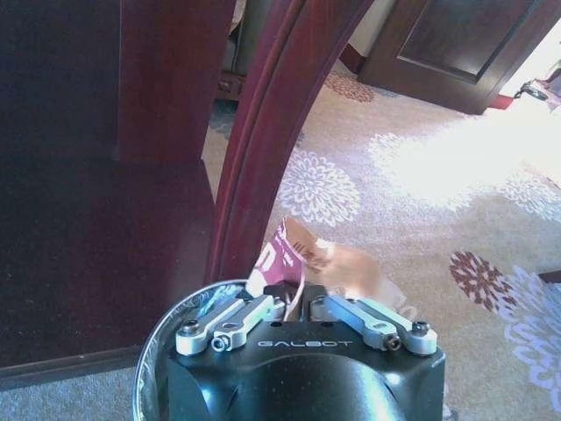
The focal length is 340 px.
Depth comparison between the point at x=338, y=146 and the point at x=108, y=29: which is farther? Tell me briefly. That would be the point at x=338, y=146.
Which one is more in the foreground, the point at x=301, y=194 or the point at x=516, y=247? Tell me briefly. I'd say the point at x=301, y=194.
Range to the point at x=240, y=186, in mm? Tell me briefly. It's about 409 mm away.
Say whether the point at x=379, y=168 is located less than 2000 mm from the camera that shot this. Write 1 for yes and 0 for no. 1
distance camera the point at x=408, y=238
I need it in mm. Tell me briefly. Depth: 1005 mm.
In three-dimensional space, how far apart are the point at x=108, y=29 and the point at x=408, y=238, in mm? Tell me briefly. It's about 883 mm.
